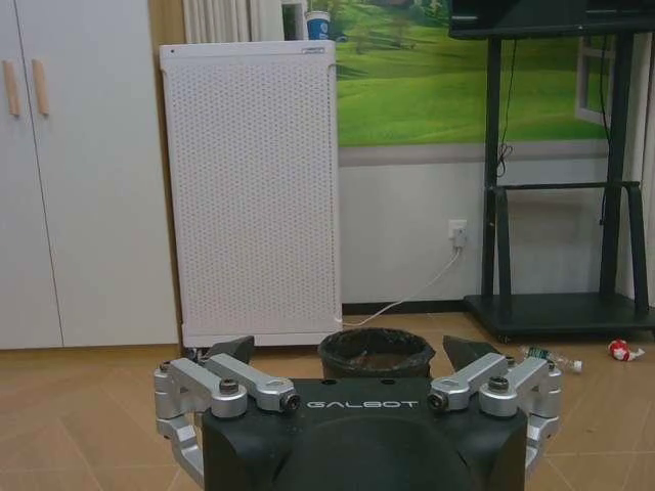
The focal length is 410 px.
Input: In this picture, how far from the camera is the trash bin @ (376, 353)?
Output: 3.2 ft
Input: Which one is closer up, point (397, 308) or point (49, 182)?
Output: Point (49, 182)
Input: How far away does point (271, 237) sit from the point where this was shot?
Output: 4.4 ft
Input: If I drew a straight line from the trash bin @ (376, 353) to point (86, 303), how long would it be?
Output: 3.4 ft
